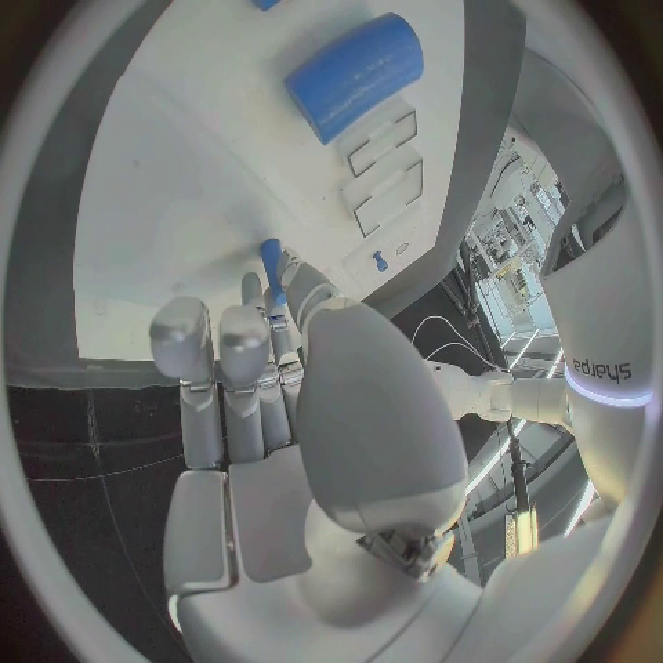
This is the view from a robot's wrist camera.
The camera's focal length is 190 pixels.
The estimated depth of pixel (477, 196) from the camera is 234 mm.
The estimated depth of pixel (416, 227) from the camera is 228 mm.
The estimated depth of pixel (491, 341) from the camera is 1062 mm.
The estimated depth of pixel (260, 257) from the camera is 149 mm.
The estimated depth of pixel (399, 270) from the camera is 330 mm.
The estimated depth of pixel (217, 138) from the camera is 65 mm.
As the crow flies, pixel (399, 270) to pixel (433, 152) is 211 mm.
Pixel (433, 152) has a depth from the camera of 127 mm.
